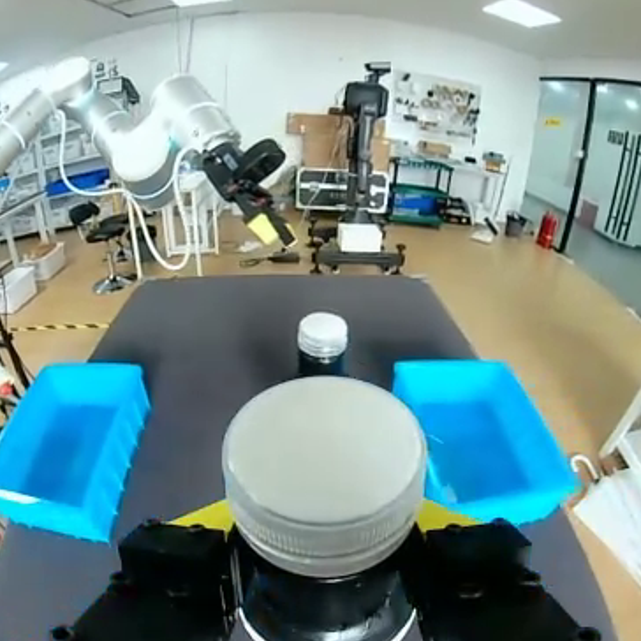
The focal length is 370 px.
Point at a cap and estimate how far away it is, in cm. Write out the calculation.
Location: (321, 333)
Edge pixels: (298, 335), (347, 335)
Apparent size = 347 - 298 = 49 px
Actual size ≈ 4.0 cm
Depth = focal length · actual size / apparent size = 370 · 4.0 / 49 = 30.2 cm
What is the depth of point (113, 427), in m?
0.342
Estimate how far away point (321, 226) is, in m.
3.031
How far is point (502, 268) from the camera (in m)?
3.090
